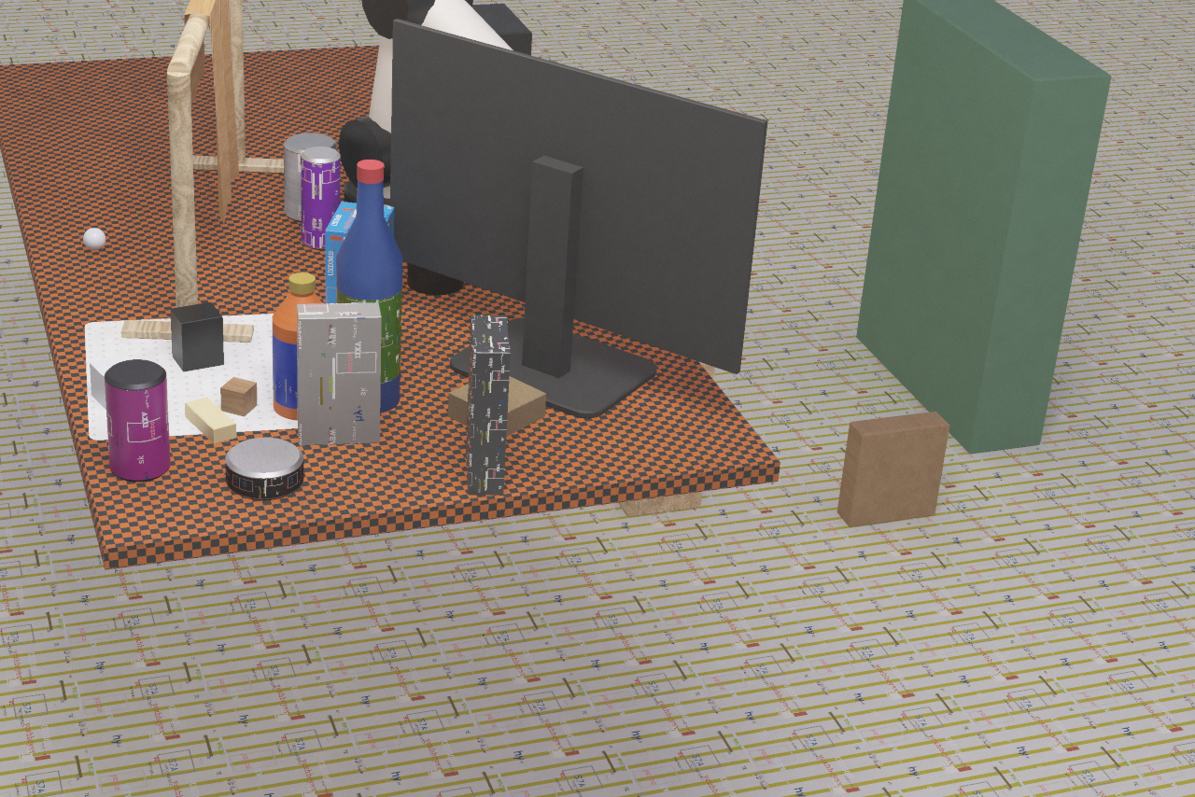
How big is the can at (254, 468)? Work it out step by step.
Real size ≈ 8.3 cm
Opposite edges: (225, 468), (302, 468)
Size in pixels = 302 - 225 = 77 px
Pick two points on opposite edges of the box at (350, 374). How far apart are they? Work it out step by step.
Real size ≈ 9.3 cm
Opposite edges: (297, 374), (380, 374)
Size in pixels = 380 - 297 = 83 px
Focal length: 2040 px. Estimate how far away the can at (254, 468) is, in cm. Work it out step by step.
Distance from the camera = focal length * real size / size in pixels = 2040 * 8.3 / 77 = 219.9 cm
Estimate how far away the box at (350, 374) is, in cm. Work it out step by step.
Distance from the camera = focal length * real size / size in pixels = 2040 * 9.3 / 83 = 228.6 cm
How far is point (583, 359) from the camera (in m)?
2.54
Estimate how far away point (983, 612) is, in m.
3.61
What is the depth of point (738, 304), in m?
2.35
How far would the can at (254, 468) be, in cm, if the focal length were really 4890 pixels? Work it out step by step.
Distance from the camera = focal length * real size / size in pixels = 4890 * 8.3 / 77 = 527.1 cm
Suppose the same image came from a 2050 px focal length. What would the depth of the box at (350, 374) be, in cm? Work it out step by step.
Distance from the camera = focal length * real size / size in pixels = 2050 * 9.3 / 83 = 229.7 cm
